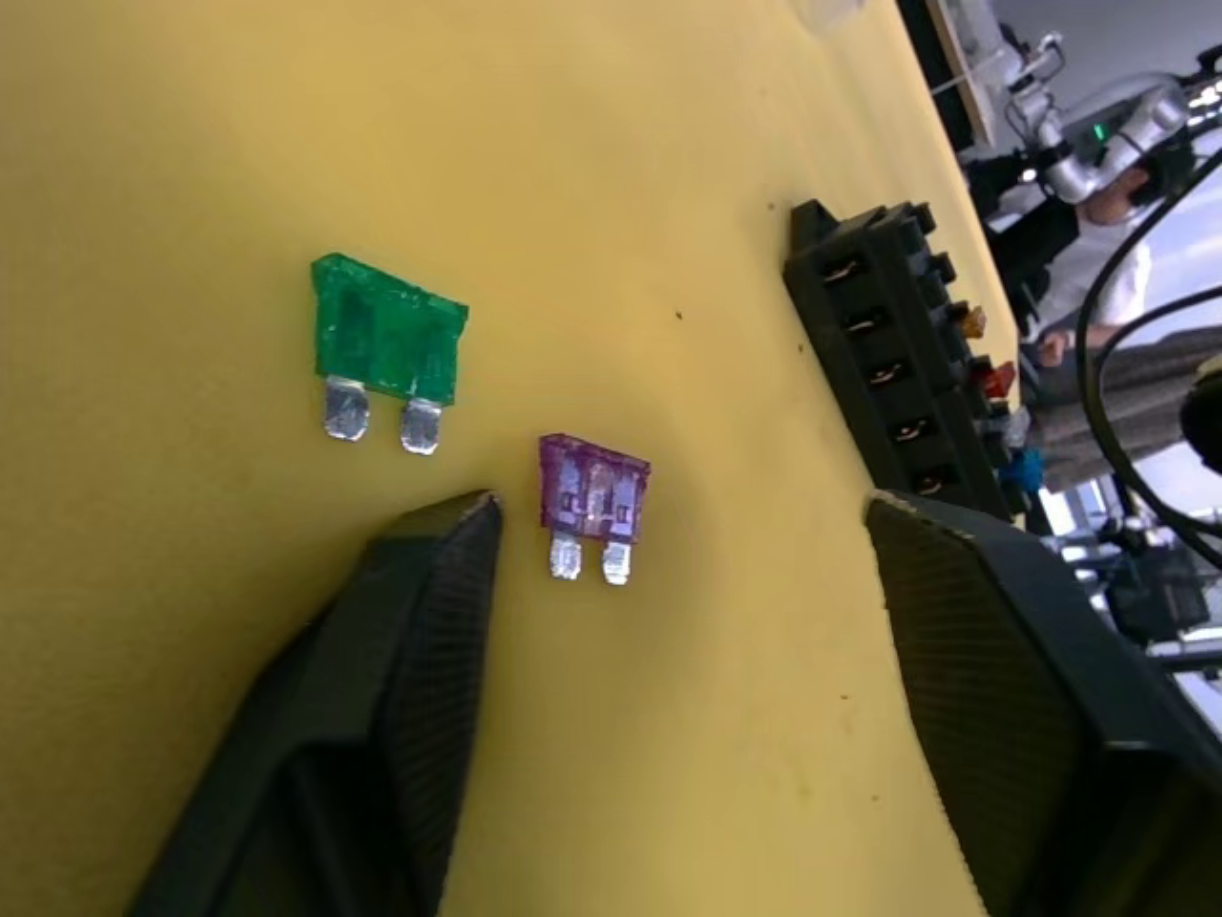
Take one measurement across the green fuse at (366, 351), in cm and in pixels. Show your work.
Real size ≈ 1.7 cm
Edge pixels: (317, 343), (454, 366)
Size in pixels = √((454 − 317)² + (366 − 343)²) = 139 px
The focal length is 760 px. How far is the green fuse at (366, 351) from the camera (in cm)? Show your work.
Distance = focal length × real size ÷ size in pixels = 760 × 1.7 ÷ 139 = 9.3 cm
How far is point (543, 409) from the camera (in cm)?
10.9
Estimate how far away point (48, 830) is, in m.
0.06
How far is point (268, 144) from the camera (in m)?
0.09
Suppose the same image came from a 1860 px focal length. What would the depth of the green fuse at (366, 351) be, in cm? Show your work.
Distance = focal length × real size ÷ size in pixels = 1860 × 1.7 ÷ 139 = 22.7 cm
